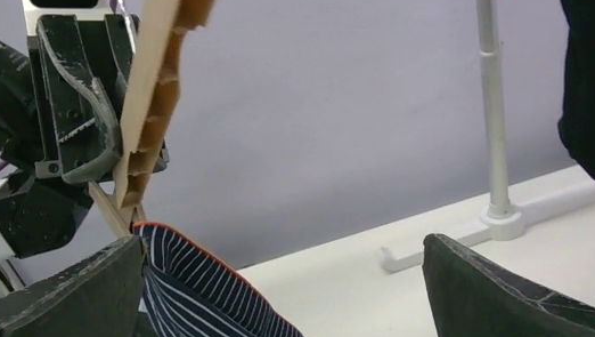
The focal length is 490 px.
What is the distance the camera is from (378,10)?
71.6 centimetres

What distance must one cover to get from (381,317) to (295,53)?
38.5cm

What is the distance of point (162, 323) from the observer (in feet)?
0.925

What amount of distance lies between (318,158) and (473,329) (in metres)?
0.691

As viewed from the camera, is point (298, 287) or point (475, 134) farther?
point (475, 134)

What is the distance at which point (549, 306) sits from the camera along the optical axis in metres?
0.089

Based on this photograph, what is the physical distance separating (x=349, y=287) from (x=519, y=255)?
22.8 cm

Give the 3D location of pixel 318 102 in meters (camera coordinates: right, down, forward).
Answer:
(0.032, -0.100, 0.761)

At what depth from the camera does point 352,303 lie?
2.134 ft

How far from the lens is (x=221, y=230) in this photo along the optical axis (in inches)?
32.62

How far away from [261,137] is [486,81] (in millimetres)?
334

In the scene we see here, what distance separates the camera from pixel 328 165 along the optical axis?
2.643ft

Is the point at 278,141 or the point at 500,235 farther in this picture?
the point at 278,141

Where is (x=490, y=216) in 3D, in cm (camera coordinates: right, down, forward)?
(27.0, 6.7, 68.9)

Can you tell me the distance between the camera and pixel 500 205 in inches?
26.70

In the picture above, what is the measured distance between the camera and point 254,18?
69.6cm

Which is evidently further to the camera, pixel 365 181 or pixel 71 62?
pixel 365 181

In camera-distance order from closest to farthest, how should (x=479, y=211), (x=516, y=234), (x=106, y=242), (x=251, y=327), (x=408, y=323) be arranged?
(x=251, y=327) → (x=408, y=323) → (x=516, y=234) → (x=479, y=211) → (x=106, y=242)

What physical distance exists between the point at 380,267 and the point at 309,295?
0.108 m

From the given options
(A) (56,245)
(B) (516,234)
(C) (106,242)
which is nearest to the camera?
(A) (56,245)

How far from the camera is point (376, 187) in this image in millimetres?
836

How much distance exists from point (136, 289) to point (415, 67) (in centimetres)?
68.5

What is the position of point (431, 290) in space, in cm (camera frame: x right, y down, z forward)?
(3.9, 3.6, 14.3)
